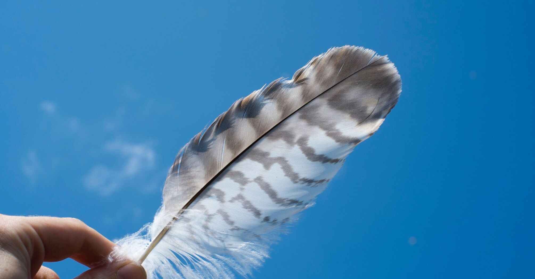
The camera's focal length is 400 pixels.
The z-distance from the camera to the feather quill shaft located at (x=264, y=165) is 20.8 centimeters.
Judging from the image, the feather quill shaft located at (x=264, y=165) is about 16.5 centimeters long.
